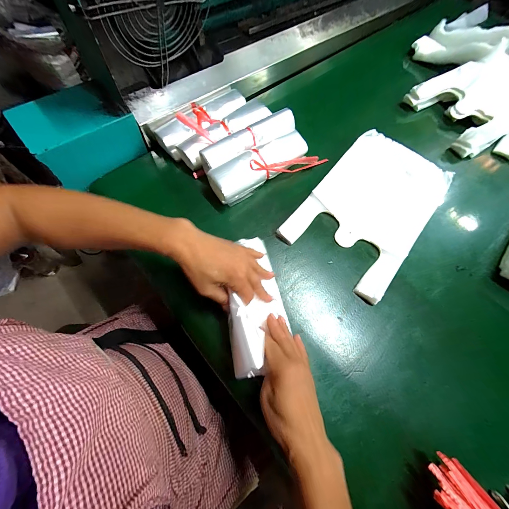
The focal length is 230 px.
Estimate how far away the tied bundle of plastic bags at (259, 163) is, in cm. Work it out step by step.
Endpoints: (211, 189), (303, 138)
Physical span ≈ 20.4 cm
Span in the image = √((303 − 211)² + (189 − 138)²) = 105 px
Depth = focal length × physical span ÷ span in the image = 230 × 20.4 ÷ 105 = 44.7 cm
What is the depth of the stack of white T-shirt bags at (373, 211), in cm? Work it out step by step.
Endpoints: (435, 165), (355, 293)
Physical span ≈ 28.1 cm
Span in the image = √((435 − 355)² + (293 − 165)²) = 151 px
Depth = focal length × physical span ÷ span in the image = 230 × 28.1 ÷ 151 = 42.8 cm
